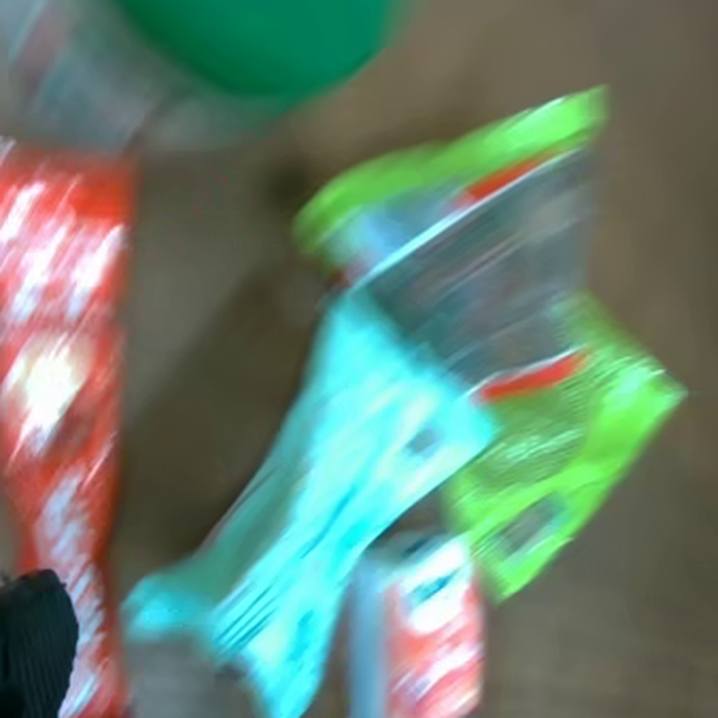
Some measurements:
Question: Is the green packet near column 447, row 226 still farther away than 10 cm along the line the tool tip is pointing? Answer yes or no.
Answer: yes

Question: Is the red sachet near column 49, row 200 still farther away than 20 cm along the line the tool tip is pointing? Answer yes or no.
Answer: no

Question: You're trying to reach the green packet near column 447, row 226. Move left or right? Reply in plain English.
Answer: To grasp the green packet near column 447, row 226, the jaws have to slide right.

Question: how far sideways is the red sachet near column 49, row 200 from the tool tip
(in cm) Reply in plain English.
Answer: Compared with the fingertips, the red sachet near column 49, row 200 sits off to the side by 9.9 cm left.

